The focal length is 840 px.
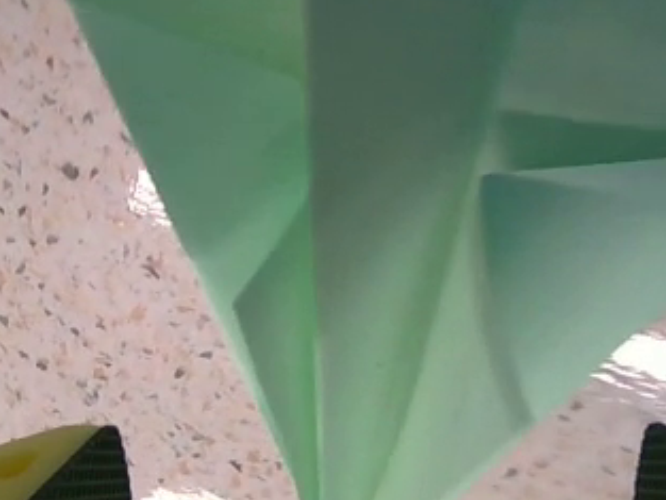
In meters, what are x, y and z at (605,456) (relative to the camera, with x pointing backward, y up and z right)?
(-0.144, -0.035, 0.046)

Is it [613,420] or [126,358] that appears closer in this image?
[613,420]

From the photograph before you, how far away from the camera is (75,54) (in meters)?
0.151

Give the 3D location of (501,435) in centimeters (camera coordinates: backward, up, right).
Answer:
(-14.7, -3.2, 2.9)

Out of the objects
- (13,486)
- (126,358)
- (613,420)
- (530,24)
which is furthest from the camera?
(126,358)

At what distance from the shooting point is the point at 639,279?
0.128 meters

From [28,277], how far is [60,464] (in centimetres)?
10.2

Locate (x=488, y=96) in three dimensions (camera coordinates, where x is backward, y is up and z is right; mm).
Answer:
(-124, 23, 24)

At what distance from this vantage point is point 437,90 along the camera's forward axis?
122mm

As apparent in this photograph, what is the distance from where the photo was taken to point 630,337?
0.438 ft

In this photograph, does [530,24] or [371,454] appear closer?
[530,24]

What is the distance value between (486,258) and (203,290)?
5.6cm

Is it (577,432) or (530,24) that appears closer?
(530,24)

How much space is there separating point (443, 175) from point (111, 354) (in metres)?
0.084

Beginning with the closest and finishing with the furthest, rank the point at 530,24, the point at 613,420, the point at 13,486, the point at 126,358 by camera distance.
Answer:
the point at 13,486, the point at 530,24, the point at 613,420, the point at 126,358

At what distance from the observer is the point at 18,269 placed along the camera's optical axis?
0.577 feet

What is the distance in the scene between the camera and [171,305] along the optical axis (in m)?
0.165

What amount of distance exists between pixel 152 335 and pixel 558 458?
8.0 cm

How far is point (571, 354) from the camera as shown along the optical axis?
137 mm

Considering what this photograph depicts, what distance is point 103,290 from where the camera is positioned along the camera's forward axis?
0.556ft

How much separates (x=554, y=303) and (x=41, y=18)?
0.104 m

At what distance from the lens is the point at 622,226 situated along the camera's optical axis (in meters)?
0.126
